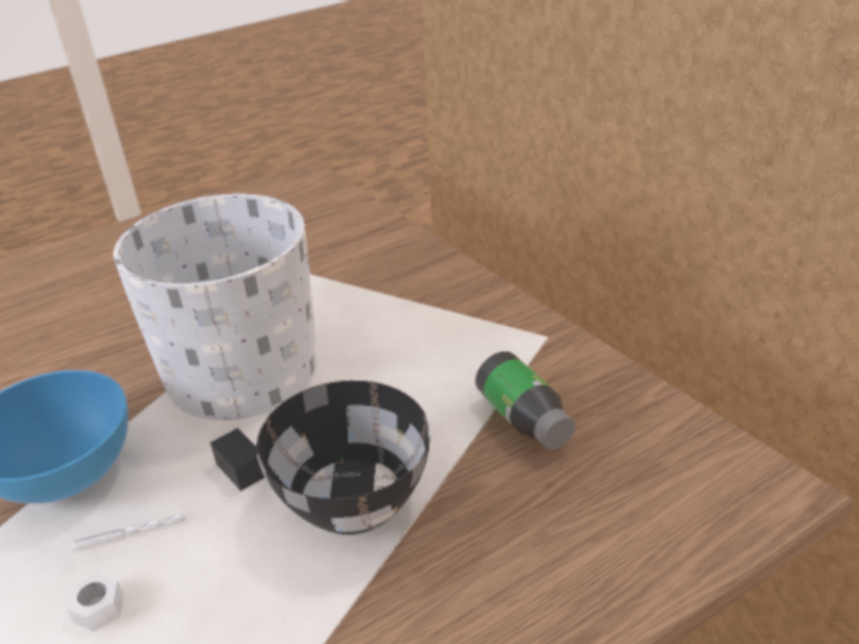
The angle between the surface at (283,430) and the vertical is 14 degrees.
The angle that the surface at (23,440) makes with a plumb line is 42 degrees.
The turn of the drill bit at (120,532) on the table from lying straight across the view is 19 degrees.
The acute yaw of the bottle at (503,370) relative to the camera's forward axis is 27 degrees.
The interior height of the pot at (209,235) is 14.0 centimeters.
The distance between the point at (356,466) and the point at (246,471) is 8.8 centimeters.
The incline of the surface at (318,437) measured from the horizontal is 64 degrees.
